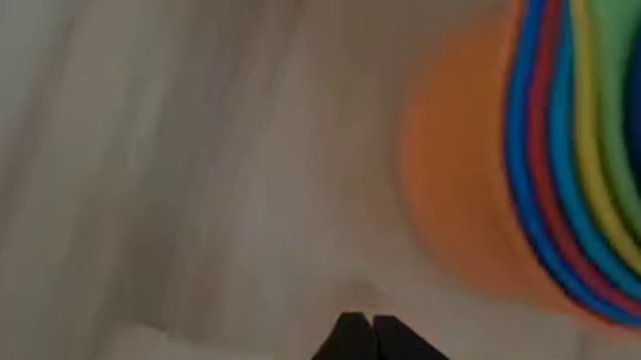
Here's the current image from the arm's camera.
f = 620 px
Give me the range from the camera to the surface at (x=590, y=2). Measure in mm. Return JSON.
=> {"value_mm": 107}
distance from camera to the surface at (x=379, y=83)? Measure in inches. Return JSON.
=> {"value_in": 6.5}
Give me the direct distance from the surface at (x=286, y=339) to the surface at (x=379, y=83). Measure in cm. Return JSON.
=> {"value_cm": 7.1}
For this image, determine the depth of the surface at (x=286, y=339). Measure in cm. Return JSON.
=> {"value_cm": 15.3}
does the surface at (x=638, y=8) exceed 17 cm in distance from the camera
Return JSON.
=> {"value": false}
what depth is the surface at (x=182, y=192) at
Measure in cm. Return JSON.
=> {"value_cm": 14.6}
